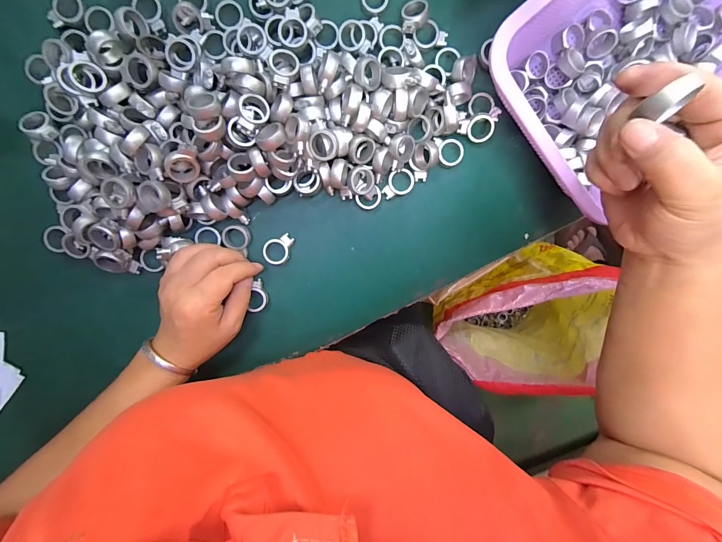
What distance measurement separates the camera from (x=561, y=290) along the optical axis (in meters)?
0.50

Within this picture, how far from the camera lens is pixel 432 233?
0.35 metres

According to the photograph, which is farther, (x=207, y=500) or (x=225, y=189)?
(x=225, y=189)

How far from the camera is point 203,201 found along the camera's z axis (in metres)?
0.30

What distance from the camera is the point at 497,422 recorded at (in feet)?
3.46

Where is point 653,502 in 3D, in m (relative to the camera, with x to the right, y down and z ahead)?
(0.173, 0.137, 0.194)

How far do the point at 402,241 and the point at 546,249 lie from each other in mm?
578

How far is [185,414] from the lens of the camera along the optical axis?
0.766 feet

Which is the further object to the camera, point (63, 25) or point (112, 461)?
point (63, 25)

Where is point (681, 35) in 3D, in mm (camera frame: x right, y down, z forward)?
(287, -210, 293)

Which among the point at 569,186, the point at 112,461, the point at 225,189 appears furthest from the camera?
the point at 225,189

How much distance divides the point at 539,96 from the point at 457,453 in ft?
1.05

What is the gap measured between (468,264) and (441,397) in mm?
159

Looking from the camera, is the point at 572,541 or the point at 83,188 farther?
the point at 83,188

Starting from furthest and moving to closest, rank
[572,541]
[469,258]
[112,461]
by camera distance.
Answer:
[469,258] → [112,461] → [572,541]

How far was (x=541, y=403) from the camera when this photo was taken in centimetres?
99.0

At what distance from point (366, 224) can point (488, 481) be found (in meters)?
0.24

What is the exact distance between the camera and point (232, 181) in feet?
1.00

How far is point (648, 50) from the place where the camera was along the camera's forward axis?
30.3cm

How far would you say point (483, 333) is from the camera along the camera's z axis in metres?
0.69

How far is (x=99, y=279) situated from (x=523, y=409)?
111.1cm

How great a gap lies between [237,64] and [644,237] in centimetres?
32.1

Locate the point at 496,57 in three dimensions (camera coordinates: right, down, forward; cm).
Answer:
(10.7, -16.8, 25.8)
